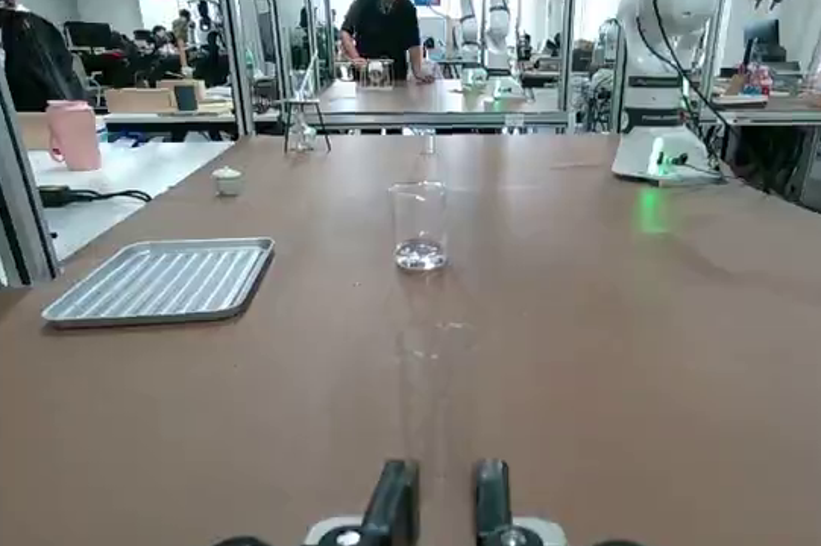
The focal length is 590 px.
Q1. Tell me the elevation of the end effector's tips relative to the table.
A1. I'd estimate 15.7cm.

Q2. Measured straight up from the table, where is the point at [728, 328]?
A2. It's 0.0cm up.

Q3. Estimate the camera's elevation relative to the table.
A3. The camera is at 26.6cm.

